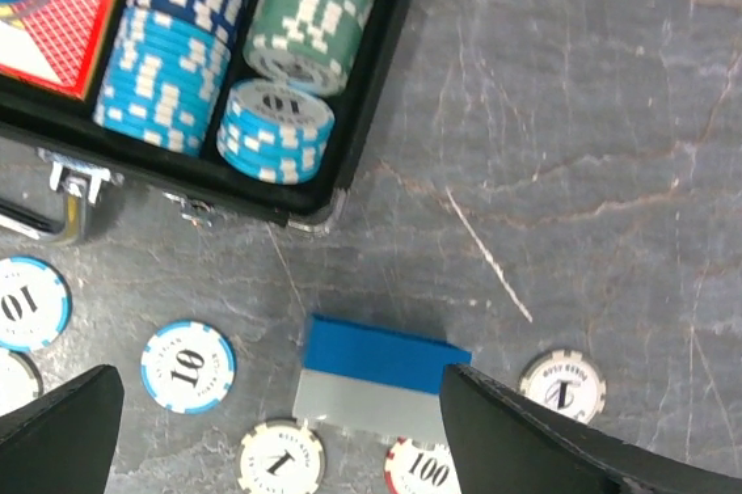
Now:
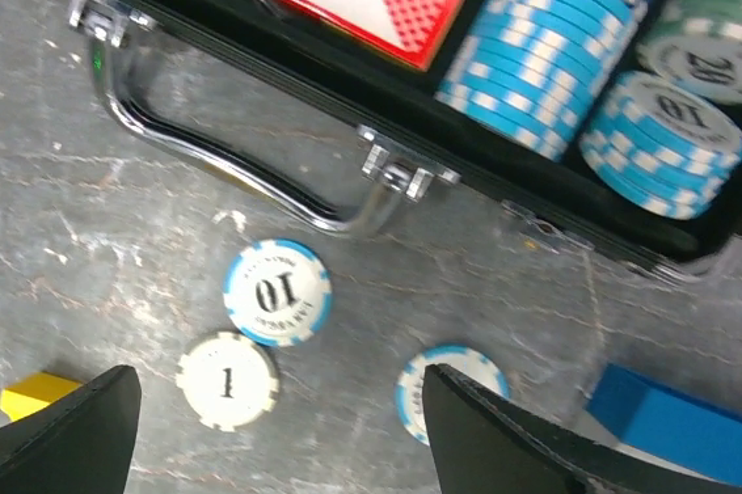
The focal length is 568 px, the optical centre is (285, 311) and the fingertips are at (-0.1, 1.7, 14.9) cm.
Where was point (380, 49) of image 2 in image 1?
[46, 87]
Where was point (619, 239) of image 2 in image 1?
[256, 205]
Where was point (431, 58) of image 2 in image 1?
[86, 89]
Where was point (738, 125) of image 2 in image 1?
[332, 109]
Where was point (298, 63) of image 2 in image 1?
out of view
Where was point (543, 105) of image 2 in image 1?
[157, 111]
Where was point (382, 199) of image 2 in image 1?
[77, 207]
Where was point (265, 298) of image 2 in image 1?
[12, 310]
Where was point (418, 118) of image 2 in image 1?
[78, 136]
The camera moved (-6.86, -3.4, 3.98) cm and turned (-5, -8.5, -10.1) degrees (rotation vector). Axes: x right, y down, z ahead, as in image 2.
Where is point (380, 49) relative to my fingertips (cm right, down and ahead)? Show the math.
Match in image 1: (46, 87)
Lens distortion: small
Without the rotation = (46, 87) rotated by (5, 8.5, 10.1) degrees = (178, 8)
Disparity in x = 178 − 380 = -202 px
Pixels from centre = 178 − 285 = -107 px
Depth = (focal length × move right − pixels from centre × move ahead) ÷ disparity = (568 × (-6.86) − (-107) × 3.98) ÷ (-202) = (-3896.48 − (-425.86)) ÷ (-202) = -3470.62 ÷ (-202) = 17.2 cm
Right of the camera = (x − centre x) × depth ÷ focal length = (380 − 285) × 17.2 ÷ 568 = 2.9 cm
Down from the camera = (y − centre y) × depth ÷ focal length = (49 − 311) × 17.2 ÷ 568 = -7.9 cm
Offset = (right, down, depth) − fingertips = (2.9, -7.9, 17.2) − (-0.1, 1.7, 14.9) = (3.0, -9.6, 2.3) cm
Is that point where the fingertips would close? no
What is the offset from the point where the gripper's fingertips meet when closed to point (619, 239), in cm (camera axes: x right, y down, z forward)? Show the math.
Match in image 1: (256, 205)
Lens distortion: small
Without the rotation = (256, 205) rotated by (5, 8.5, 10.1) degrees = (364, 156)
Disparity in x = 364 − 619 = -255 px
Pixels from centre = 364 − 285 = 79 px
Depth = (focal length × move right − pixels from centre × move ahead) ÷ disparity = (568 × (-6.86) − 79 × 3.98) ÷ (-255) = (-3896.48 − 314.42) ÷ (-255) = -4210.9 ÷ (-255) = 16.5 cm
Right of the camera = (x − centre x) × depth ÷ focal length = (619 − 285) × 16.5 ÷ 568 = 9.7 cm
Down from the camera = (y − centre y) × depth ÷ focal length = (239 − 311) × 16.5 ÷ 568 = -2.1 cm
Offset = (right, down, depth) − fingertips = (9.7, -2.1, 16.5) − (-0.1, 1.7, 14.9) = (9.8, -3.8, 1.6) cm
Is that point where the fingertips would close? no
